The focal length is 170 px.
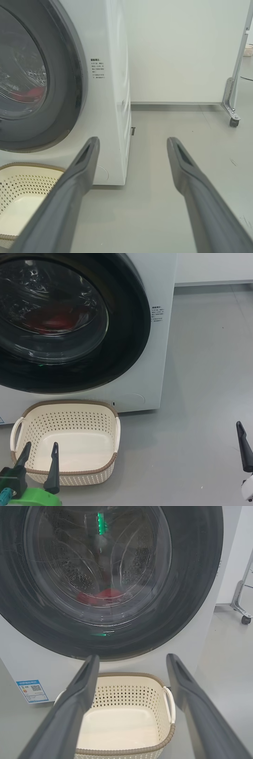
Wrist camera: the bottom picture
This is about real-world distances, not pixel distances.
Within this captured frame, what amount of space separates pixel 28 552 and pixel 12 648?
229 millimetres

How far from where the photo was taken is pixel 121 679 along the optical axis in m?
0.491

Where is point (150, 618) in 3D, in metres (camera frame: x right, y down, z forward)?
(0.053, -0.032, 0.384)

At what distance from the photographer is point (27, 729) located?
19.33 inches

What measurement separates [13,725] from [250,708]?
2.419 feet

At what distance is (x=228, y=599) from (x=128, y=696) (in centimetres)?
94.9

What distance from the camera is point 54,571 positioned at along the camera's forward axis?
1.240 ft

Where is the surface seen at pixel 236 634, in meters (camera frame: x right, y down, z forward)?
(0.589, 0.014, 0.900)

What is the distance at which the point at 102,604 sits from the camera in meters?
0.458

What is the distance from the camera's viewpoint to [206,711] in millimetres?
61

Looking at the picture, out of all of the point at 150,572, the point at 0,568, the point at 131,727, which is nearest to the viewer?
the point at 0,568

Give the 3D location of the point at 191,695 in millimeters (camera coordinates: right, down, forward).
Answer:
(26, 25, 68)

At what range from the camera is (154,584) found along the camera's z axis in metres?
0.385

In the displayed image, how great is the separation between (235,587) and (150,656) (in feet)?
2.898

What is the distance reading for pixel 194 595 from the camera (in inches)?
13.81

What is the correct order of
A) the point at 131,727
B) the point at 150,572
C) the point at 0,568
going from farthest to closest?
the point at 131,727 → the point at 150,572 → the point at 0,568

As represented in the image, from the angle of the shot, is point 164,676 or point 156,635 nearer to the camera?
point 156,635

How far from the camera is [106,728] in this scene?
49.0 centimetres

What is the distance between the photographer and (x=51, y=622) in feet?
1.218

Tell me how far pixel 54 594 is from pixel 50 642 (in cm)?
10.7

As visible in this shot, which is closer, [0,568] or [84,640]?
[0,568]

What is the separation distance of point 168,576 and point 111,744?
443 mm

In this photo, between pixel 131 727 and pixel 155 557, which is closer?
pixel 155 557
